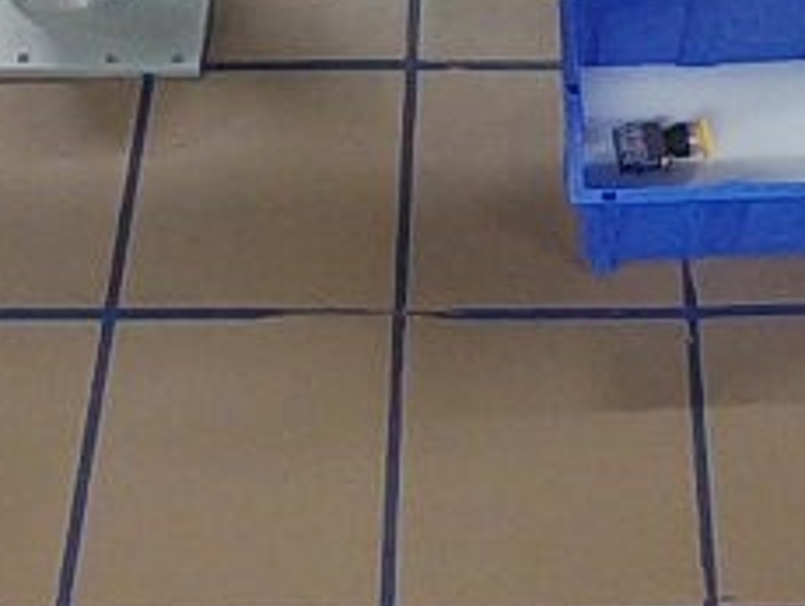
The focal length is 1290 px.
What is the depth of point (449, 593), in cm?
95.4
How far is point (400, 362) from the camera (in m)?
1.040
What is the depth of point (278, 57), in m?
1.186
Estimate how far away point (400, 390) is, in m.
1.029
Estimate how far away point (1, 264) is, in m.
1.086
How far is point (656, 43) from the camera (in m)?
1.126
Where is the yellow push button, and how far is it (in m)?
(638, 145), 1.073 m
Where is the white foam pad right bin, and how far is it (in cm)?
(775, 124), 111.2 cm
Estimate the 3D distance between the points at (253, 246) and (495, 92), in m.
0.252
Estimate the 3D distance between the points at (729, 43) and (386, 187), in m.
0.324
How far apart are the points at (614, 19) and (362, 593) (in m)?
0.494
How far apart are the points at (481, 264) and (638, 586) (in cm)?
28.7
